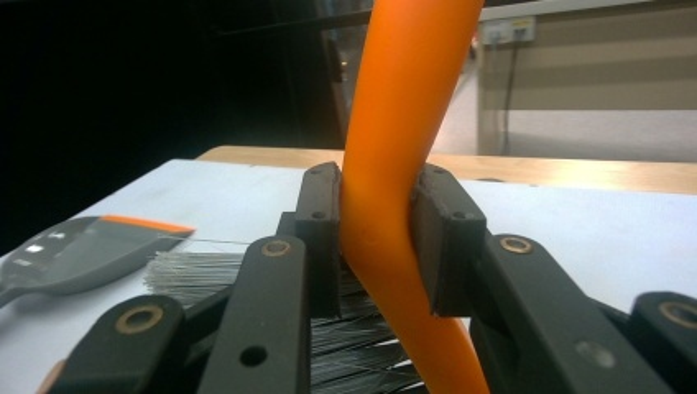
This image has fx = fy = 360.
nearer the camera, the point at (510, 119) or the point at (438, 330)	the point at (438, 330)
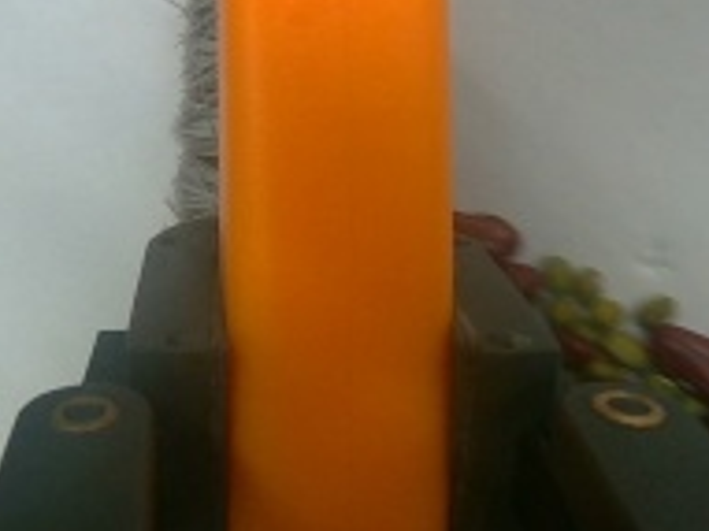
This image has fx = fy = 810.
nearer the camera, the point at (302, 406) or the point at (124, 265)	the point at (302, 406)
